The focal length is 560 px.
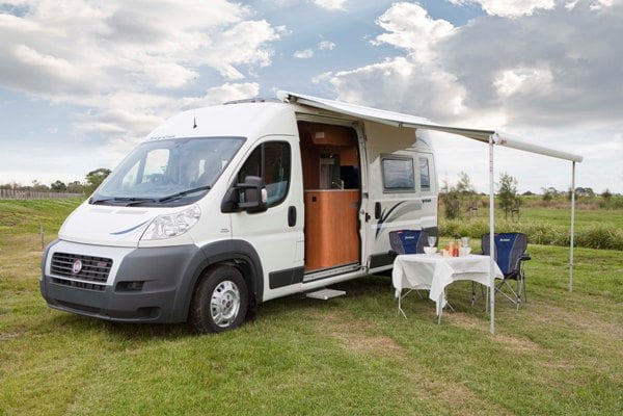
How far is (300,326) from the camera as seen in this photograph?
242 inches

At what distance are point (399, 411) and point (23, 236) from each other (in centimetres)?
1649

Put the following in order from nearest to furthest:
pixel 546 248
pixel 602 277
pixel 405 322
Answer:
pixel 405 322
pixel 602 277
pixel 546 248

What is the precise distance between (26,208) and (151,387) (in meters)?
28.9

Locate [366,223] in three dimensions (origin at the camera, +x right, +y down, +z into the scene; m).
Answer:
(0.75, 0.21, 7.68)

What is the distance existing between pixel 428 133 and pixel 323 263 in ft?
11.3

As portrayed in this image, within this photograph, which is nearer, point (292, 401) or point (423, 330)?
point (292, 401)

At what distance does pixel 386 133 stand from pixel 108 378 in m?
5.15

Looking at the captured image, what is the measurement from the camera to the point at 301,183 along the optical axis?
6.67 m

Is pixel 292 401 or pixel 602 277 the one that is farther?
pixel 602 277

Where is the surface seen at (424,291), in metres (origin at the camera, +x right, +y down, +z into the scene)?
(1.66, 1.23, 8.26)

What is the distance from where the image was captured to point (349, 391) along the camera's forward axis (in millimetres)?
4293

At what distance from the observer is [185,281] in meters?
5.29

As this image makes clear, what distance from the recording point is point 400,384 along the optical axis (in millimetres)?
4508

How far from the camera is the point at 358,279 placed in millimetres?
9500

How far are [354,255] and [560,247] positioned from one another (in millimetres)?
9437

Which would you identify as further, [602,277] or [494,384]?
[602,277]

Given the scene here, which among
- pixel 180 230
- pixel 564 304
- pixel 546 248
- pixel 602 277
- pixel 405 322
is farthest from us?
pixel 546 248

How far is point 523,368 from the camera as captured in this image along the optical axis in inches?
194

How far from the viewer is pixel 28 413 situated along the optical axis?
12.9 feet

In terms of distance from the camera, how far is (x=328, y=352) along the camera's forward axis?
521 centimetres

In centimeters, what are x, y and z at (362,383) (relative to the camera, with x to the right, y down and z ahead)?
(41, 139, 447)

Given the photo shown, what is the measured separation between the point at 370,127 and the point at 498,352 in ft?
11.9
